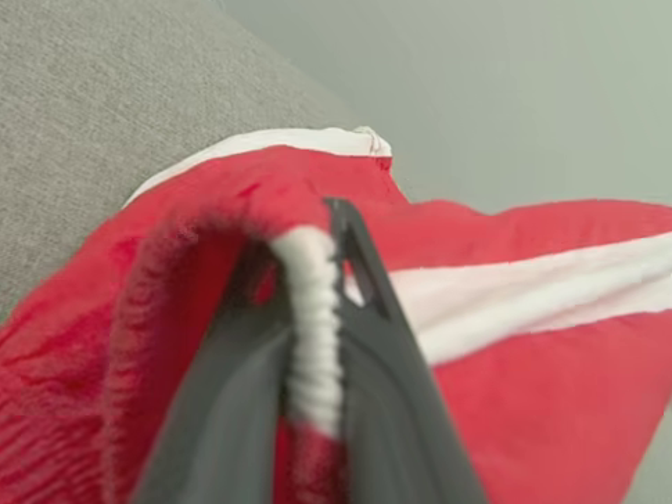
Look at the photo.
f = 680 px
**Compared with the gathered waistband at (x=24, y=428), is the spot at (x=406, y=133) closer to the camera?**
No

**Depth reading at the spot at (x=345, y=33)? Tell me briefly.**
71.9 cm from the camera.

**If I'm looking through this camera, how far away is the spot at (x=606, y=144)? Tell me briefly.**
Looks like 91.0 cm.

